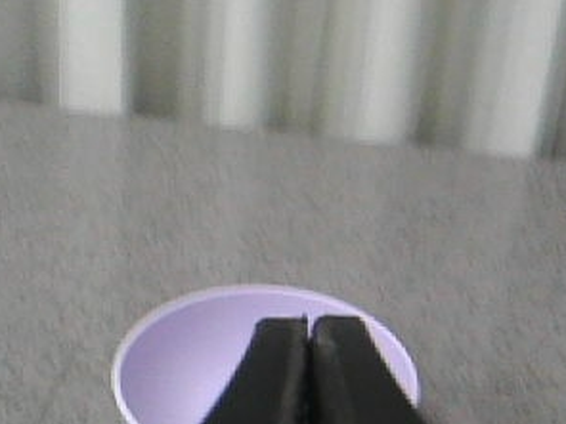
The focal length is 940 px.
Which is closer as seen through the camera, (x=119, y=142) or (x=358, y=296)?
(x=358, y=296)

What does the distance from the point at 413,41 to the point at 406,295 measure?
0.891ft

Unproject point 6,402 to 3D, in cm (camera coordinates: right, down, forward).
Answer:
(-13.6, 9.3, 48.1)

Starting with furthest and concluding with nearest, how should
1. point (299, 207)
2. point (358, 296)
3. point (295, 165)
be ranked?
point (295, 165), point (299, 207), point (358, 296)

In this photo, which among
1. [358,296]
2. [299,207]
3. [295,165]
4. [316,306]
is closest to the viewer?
[316,306]

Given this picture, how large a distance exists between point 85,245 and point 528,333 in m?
0.283

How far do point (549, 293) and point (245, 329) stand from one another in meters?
0.228

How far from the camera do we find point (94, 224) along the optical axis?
2.115 feet

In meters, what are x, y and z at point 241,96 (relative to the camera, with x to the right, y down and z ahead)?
(-0.036, -0.100, 0.816)

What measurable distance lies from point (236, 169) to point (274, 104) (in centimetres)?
11.2

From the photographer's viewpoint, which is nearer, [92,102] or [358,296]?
[358,296]

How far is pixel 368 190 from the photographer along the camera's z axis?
0.723 metres

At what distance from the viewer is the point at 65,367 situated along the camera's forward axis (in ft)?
1.660

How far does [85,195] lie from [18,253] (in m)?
0.088

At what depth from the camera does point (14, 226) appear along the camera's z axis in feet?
2.083

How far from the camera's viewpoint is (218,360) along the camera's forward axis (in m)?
0.472

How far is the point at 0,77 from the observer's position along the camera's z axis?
85.4 cm

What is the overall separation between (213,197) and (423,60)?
232mm

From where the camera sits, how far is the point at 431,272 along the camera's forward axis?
61.8cm

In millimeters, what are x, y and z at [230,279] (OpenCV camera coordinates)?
(-32, 42, 591)

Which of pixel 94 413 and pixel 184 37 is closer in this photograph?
pixel 94 413

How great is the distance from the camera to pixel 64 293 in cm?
56.7

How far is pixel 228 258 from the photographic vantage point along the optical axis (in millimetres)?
614
